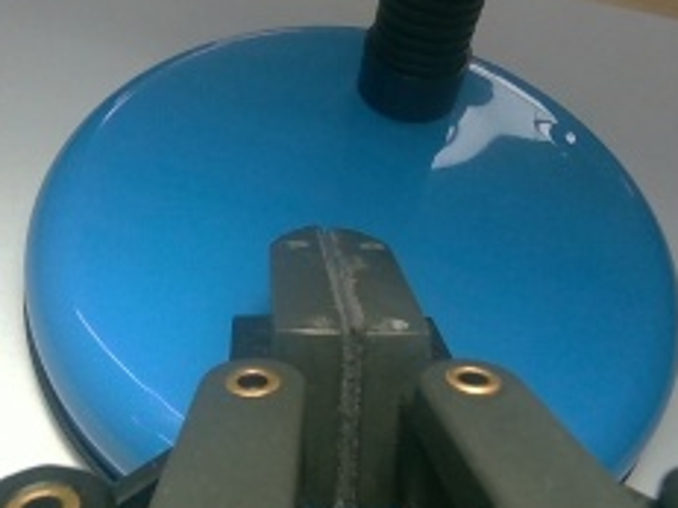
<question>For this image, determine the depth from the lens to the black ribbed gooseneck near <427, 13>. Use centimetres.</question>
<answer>approximately 14 cm</answer>
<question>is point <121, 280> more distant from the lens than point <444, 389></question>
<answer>yes</answer>
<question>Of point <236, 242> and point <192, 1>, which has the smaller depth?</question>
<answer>point <236, 242></answer>
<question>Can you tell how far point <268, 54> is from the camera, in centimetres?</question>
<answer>approximately 16 cm</answer>
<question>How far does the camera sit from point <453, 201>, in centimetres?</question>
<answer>approximately 14 cm</answer>
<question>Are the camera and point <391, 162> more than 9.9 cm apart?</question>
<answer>yes</answer>
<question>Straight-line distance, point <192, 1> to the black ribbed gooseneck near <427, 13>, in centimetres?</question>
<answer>approximately 10 cm</answer>
